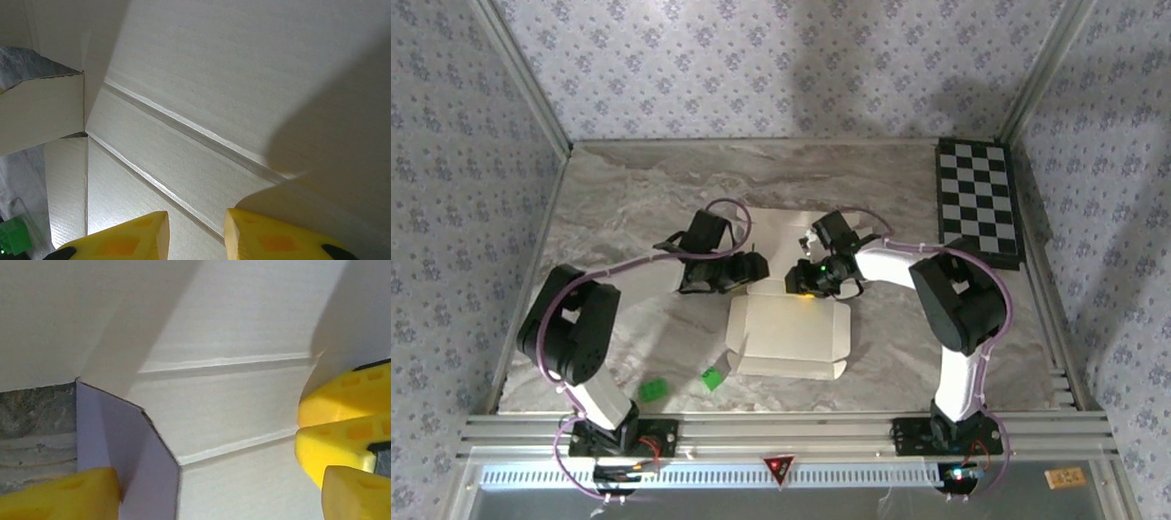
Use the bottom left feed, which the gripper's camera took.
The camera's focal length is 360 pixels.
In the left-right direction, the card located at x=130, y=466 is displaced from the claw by 0.023 m left.
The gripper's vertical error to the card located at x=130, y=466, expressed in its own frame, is 0.007 m up.
